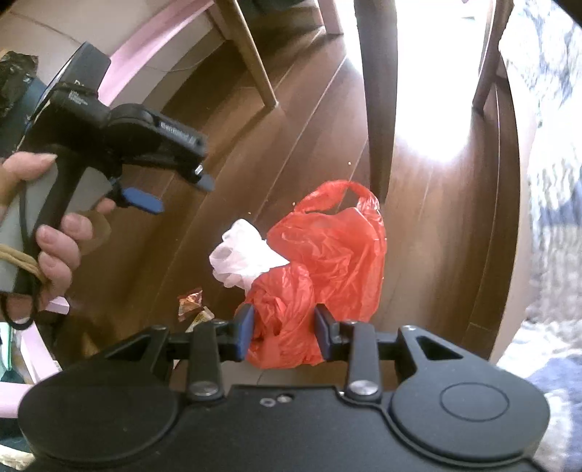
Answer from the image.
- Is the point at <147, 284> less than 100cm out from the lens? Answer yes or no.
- yes
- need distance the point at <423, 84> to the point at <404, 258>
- 46.9cm
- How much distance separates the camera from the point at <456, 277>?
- 39.5cm
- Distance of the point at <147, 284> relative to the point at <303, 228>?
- 54.5cm
